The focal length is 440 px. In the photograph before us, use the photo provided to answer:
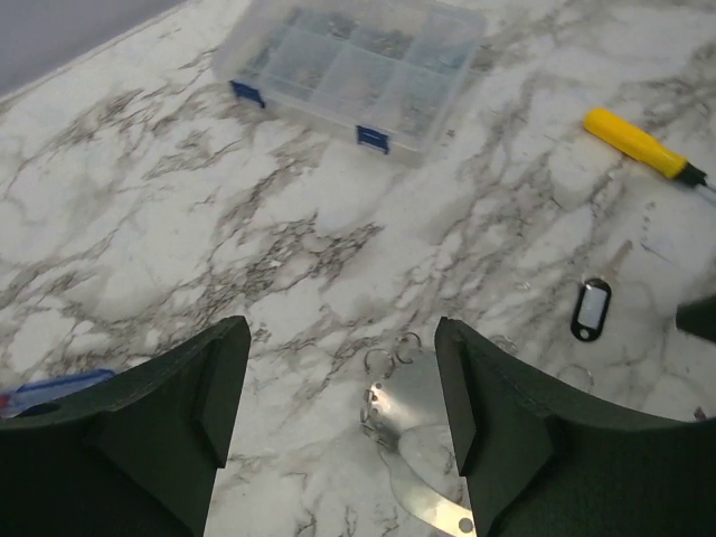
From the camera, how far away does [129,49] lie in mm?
440

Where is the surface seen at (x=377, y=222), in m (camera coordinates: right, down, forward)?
(0.013, -0.042, 0.356)

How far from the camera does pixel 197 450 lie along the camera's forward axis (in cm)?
10.5

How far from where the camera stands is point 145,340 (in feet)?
1.12

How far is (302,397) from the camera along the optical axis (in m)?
0.32

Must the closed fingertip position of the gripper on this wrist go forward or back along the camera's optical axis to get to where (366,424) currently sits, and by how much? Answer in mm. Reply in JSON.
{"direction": "forward", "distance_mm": 160}

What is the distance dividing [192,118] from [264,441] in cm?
29.4

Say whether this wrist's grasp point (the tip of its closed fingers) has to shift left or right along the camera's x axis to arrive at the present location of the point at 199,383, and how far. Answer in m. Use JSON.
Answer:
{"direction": "left", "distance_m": 0.032}

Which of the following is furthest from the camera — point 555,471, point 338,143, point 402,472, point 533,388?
point 338,143

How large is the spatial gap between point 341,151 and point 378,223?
76 mm

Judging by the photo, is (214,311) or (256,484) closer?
(256,484)

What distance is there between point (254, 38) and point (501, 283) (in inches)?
11.42

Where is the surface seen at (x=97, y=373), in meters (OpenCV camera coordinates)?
(-0.196, 0.073, 0.322)

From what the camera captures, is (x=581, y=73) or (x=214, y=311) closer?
(x=214, y=311)

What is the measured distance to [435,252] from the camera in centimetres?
34.3

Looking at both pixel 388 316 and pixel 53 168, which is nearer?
pixel 388 316

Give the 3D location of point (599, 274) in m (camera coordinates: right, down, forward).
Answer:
(0.178, 0.001, 0.326)

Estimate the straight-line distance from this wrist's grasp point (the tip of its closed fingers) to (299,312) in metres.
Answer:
0.19

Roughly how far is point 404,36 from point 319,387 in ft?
0.96

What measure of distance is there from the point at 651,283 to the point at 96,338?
429 millimetres

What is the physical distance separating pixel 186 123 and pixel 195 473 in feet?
1.23

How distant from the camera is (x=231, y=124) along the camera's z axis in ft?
1.31

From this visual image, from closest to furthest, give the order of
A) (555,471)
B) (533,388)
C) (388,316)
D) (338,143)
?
(555,471) < (533,388) < (388,316) < (338,143)

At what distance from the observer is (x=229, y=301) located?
0.35 metres

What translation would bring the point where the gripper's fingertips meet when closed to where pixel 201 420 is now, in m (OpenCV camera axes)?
(-0.032, 0.017, -0.043)

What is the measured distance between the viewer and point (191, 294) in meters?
0.35

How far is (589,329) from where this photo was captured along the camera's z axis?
31.3 cm
